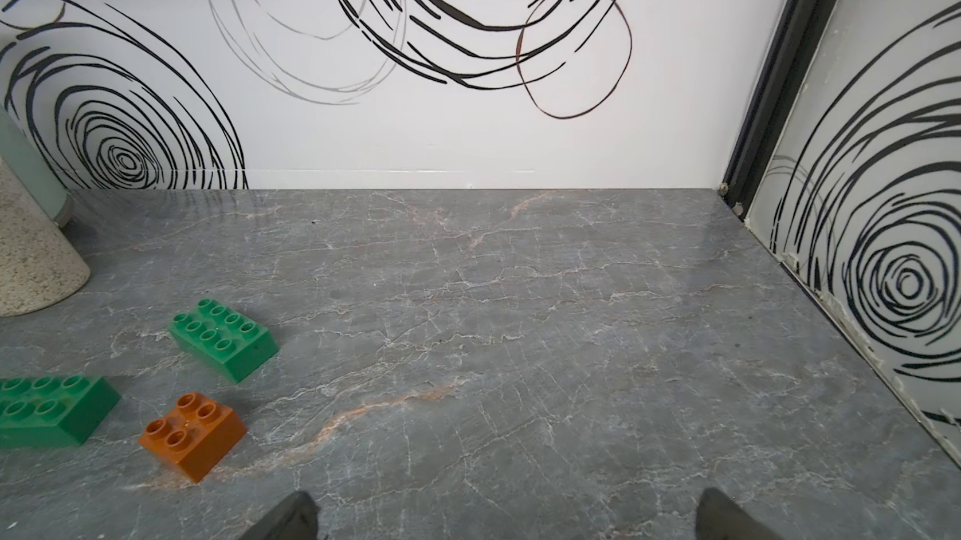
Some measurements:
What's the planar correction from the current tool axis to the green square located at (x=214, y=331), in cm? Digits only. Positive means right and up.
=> [-19.0, -4.6]
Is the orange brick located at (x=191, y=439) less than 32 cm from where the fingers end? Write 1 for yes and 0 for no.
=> 1
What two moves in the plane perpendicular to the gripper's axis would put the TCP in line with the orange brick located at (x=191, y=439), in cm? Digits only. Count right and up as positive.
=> [-16.2, -6.4]
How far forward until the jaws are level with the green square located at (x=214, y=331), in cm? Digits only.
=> 14.6
